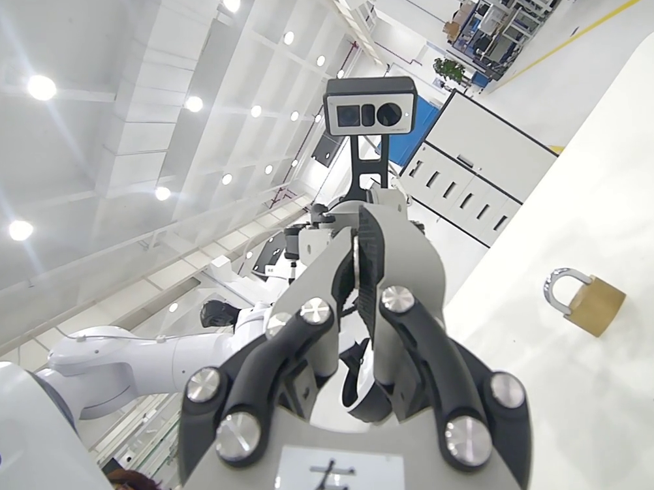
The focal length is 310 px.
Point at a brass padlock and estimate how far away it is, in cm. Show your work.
Location: (595, 305)
Endpoints: (567, 319), (593, 276)
Size in pixels = √((593 − 567)² + (319 − 276)²) = 50 px
Real size ≈ 4.2 cm
Depth = focal length × real size / size in pixels = 310 × 4.2 / 50 = 26.0 cm
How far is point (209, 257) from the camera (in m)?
5.579
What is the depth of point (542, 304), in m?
0.347
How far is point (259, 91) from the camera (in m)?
4.860
